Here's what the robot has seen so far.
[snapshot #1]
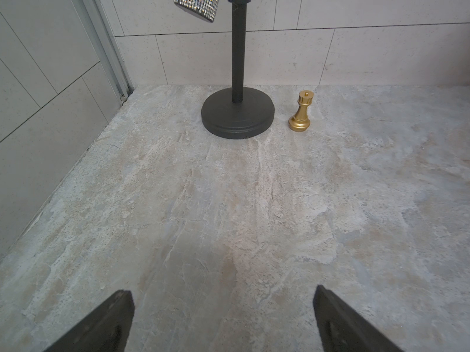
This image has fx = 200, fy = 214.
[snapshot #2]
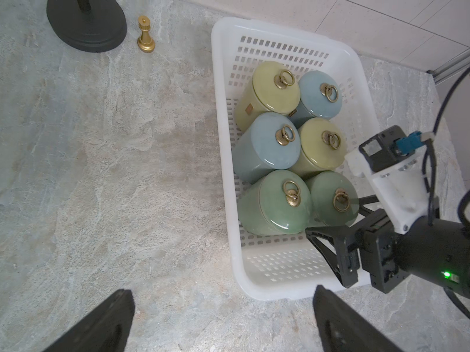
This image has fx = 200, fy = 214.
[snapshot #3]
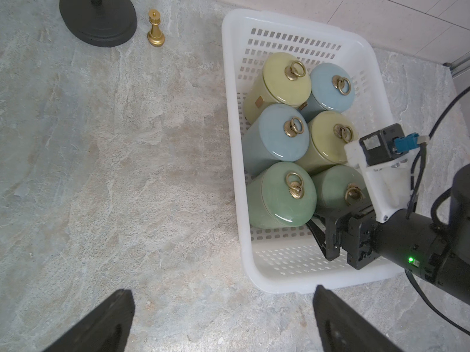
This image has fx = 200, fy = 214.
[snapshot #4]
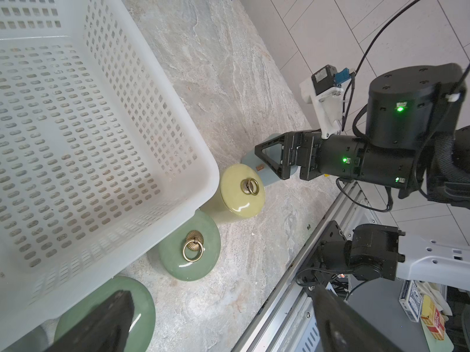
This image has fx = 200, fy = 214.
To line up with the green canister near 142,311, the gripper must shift left.
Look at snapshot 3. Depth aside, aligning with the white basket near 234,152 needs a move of 10 millimeters right and 14 millimeters up.
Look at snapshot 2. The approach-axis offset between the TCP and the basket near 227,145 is 165 millimeters.
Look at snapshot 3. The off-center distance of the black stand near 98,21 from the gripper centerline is 199 millimeters left.
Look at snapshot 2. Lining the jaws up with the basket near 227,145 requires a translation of 2 millimeters right and 19 millimeters up.
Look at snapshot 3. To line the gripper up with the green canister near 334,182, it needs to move 147 millimeters right.
